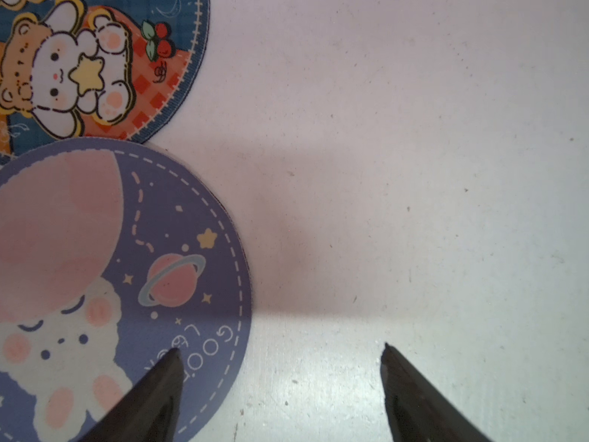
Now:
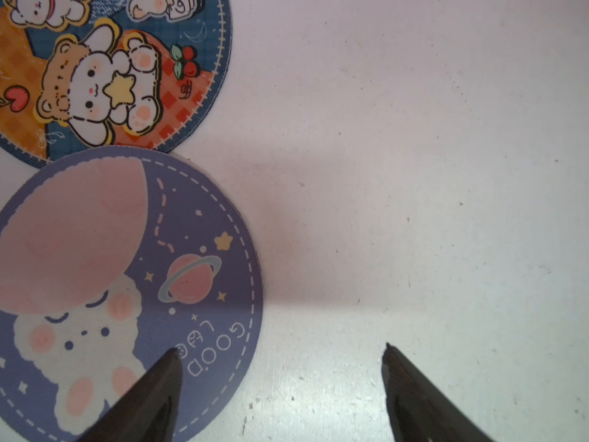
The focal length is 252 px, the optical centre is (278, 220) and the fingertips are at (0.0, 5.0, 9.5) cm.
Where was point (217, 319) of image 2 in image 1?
[203, 322]
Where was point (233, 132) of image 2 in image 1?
[214, 118]
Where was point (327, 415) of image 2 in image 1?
[323, 420]
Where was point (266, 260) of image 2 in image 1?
[254, 257]
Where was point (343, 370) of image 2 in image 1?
[340, 372]
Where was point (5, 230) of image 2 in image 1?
out of view
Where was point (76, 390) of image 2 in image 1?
[55, 401]
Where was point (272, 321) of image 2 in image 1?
[262, 323]
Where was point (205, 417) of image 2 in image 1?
[193, 426]
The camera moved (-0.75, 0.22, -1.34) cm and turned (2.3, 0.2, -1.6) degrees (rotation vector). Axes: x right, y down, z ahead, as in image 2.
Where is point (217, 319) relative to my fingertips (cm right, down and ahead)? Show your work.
In image 1: (203, 322)
Lens distortion: small
Without the rotation = (203, 322) rotated by (-2.3, -0.2, 1.6) degrees = (198, 332)
Shift in x = 198 - 217 = -19 px
Pixels from centre = 198 - 278 = -80 px
Depth = (focal length * move right - pixels from centre * move ahead) / shift = (252 * (-0.75) - (-80) * (-1.34)) / (-19) = (-189 - 107.2) / (-19) = -296.2 / (-19) = 15.6 cm
Right of the camera: about -3.7 cm
Down from the camera: about 5.7 cm
Offset = (right, down, depth) - fingertips = (-3.7, 5.7, 15.6) - (0.0, 5.0, 9.5) = (-3.7, 0.7, 6.1) cm
Between the fingers? no
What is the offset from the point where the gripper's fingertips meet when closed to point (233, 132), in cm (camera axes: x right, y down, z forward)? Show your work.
In image 1: (214, 118)
Lens distortion: small
Without the rotation = (214, 118) rotated by (-2.3, -0.2, 1.6) degrees = (217, 128)
Shift in x = 217 - 233 = -16 px
Pixels from centre = 217 - 278 = -61 px
Depth = (focal length * move right - pixels from centre * move ahead) / shift = (252 * (-0.75) - (-61) * (-1.34)) / (-16) = (-189 - 81.74) / (-16) = -270.74 / (-16) = 16.9 cm
Right of the camera: about -3.0 cm
Down from the camera: about -5.5 cm
Offset = (right, down, depth) - fingertips = (-3.0, -5.5, 16.9) - (0.0, 5.0, 9.5) = (-3.0, -10.5, 7.4) cm
Between the fingers? no
